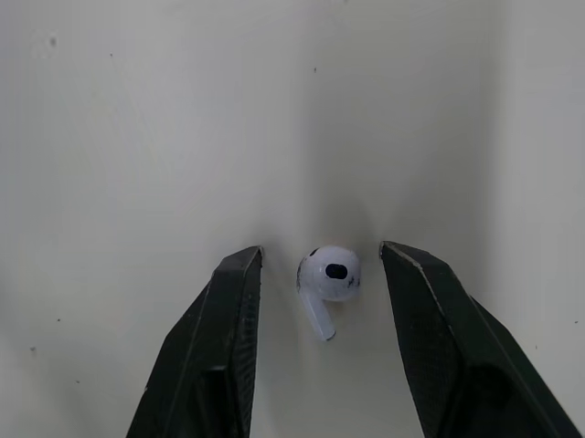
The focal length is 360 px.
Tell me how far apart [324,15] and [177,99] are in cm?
4.3

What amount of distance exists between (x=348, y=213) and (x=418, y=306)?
33 mm

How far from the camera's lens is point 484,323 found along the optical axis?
0.214ft

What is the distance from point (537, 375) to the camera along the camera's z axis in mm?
61

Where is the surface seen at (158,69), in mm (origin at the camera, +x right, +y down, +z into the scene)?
(-35, -38, 91)

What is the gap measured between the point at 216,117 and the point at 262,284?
0.160ft

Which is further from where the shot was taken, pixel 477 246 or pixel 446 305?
pixel 477 246

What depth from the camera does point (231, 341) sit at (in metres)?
0.065

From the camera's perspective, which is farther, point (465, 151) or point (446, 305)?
point (465, 151)

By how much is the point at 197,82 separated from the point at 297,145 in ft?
0.099

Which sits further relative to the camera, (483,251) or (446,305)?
(483,251)

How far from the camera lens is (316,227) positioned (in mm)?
102

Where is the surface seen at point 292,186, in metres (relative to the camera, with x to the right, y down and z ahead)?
(0.000, -0.009, 0.098)

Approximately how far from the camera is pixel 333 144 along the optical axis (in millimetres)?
96

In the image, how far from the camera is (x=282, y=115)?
94 millimetres

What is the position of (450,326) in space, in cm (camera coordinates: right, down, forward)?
(2.8, 1.9, 6.4)

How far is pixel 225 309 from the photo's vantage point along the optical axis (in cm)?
7.0

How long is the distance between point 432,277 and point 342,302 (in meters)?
0.037

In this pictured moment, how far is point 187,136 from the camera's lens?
0.095 meters

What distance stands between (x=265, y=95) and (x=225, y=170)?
0.023m

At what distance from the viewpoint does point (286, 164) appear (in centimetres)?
9.7
